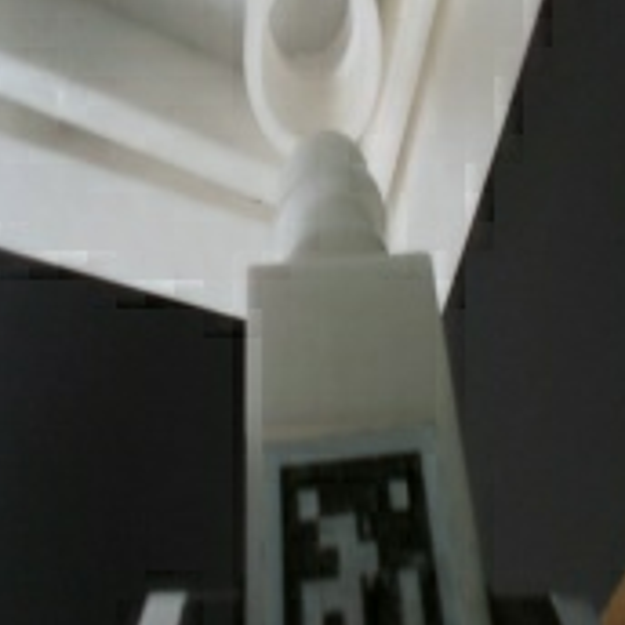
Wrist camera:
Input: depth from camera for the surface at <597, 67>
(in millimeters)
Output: It's roughly 171 millimeters from the lens.
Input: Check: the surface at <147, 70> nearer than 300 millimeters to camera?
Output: yes
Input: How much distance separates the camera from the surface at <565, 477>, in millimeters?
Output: Close to 238 millimeters.
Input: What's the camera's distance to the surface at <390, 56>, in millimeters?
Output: Close to 140 millimeters.
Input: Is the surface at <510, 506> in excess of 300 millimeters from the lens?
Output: no
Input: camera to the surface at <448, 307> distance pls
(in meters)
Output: I'd estimate 0.201 meters.
